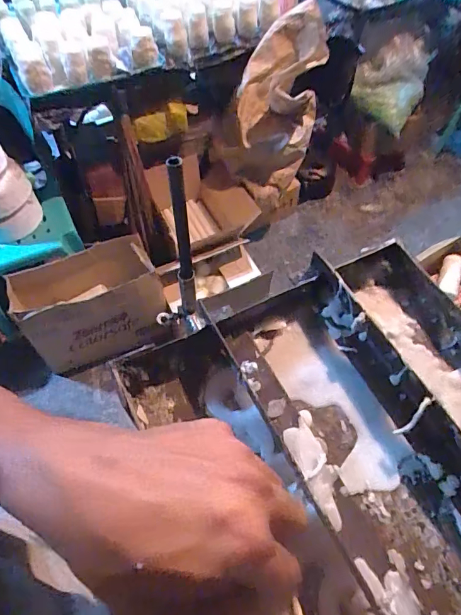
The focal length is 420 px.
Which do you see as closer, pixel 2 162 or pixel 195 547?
pixel 195 547

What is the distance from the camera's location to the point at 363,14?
1223mm

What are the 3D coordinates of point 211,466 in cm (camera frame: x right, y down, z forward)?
(-0.9, 7.6, 20.2)

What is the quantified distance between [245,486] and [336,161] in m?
1.69

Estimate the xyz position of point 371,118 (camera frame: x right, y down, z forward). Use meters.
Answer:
(0.506, -0.679, 1.514)

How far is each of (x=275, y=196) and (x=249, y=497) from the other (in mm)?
1442

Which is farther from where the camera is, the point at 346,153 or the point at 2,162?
the point at 346,153

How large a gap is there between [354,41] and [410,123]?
0.42m

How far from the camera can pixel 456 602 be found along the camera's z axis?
0.24 m

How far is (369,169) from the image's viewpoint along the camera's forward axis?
1708 mm

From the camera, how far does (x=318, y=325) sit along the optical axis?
33.1cm

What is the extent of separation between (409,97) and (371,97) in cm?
17.8

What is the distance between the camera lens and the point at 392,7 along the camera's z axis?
1236 millimetres

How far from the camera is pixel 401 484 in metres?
0.28

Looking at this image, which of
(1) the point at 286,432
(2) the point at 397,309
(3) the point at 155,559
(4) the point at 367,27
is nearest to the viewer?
(3) the point at 155,559

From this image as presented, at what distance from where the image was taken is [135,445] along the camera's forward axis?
21.0 cm

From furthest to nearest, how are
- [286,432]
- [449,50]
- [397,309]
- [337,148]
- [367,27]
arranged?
1. [337,148]
2. [449,50]
3. [367,27]
4. [397,309]
5. [286,432]

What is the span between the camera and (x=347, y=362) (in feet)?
1.04

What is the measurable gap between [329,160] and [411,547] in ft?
5.41

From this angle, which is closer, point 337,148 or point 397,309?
point 397,309

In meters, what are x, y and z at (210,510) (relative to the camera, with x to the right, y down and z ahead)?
(-0.009, 0.090, 0.186)

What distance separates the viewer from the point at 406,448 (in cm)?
28.3

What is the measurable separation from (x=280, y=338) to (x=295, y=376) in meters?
0.03
